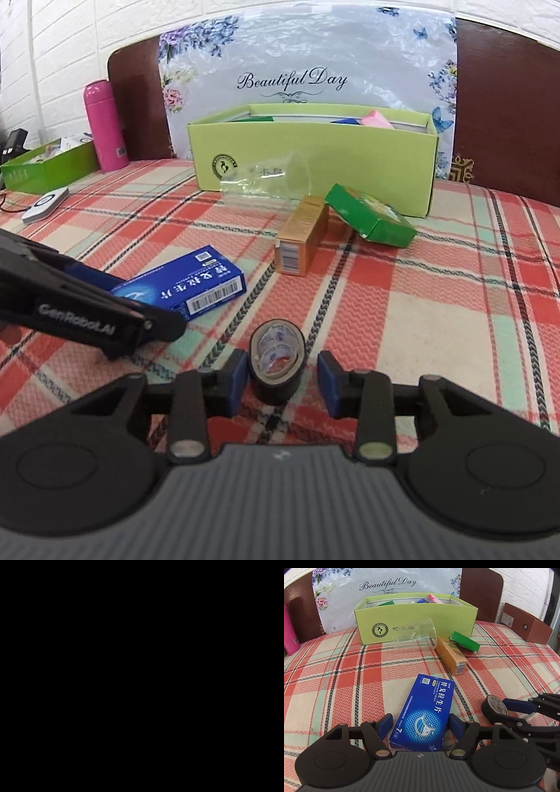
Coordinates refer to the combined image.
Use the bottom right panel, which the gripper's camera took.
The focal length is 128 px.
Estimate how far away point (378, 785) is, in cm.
3.7
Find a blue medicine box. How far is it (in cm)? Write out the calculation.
Pixel: (427, 714)
Endpoints: (402, 709), (447, 720)
Apparent size = √((447 − 402)² + (720 − 709)²) = 46 px
True size ≈ 5.3 cm
Distance from the camera = focal length × true size ÷ apparent size = 128 × 5.3 ÷ 46 = 14.7 cm
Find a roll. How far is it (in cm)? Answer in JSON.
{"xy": [495, 709], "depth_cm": 15.0}
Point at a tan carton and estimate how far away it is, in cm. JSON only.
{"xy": [451, 656], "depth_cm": 20.5}
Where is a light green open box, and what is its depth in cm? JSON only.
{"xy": [415, 618], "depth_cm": 24.3}
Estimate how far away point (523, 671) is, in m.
0.246
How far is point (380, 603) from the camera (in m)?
0.321
